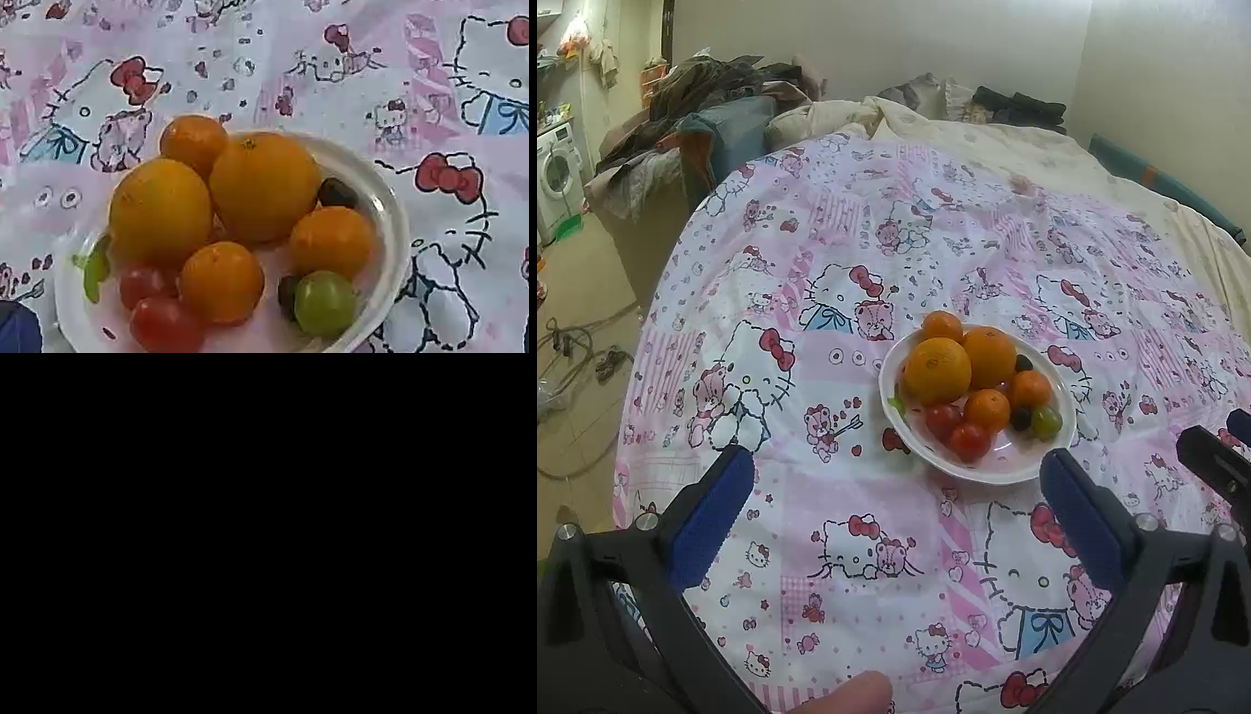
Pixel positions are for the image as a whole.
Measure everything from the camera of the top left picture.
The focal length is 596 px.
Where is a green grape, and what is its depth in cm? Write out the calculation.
Location: (326, 304)
Opposite edges: (324, 339), (326, 270)
Size in the image = sqrt((326 - 324)^2 + (339 - 270)^2) = 69 px
Actual size ≈ 3.4 cm
Distance from the camera = focal length * actual size / size in the image = 596 * 3.4 / 69 = 29.4 cm
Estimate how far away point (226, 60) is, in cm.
45.7
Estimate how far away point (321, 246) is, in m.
0.300
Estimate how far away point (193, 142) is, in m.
0.357
